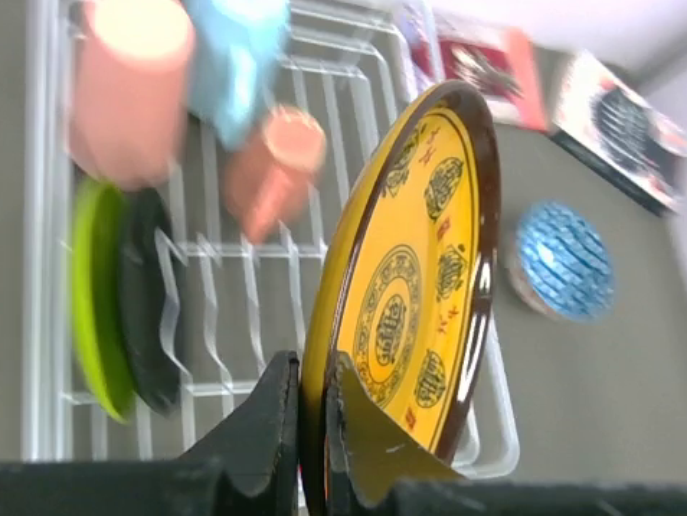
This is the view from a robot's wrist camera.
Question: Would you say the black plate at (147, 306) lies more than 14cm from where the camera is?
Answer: Yes

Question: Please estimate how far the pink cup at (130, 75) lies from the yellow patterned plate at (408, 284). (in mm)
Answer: 233mm

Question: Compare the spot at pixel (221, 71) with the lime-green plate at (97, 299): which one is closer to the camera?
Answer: The lime-green plate at (97, 299)

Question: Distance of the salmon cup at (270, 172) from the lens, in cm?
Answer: 40.3cm

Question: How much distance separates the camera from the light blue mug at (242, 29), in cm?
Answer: 39.8cm

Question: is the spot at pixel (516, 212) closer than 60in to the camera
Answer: Yes

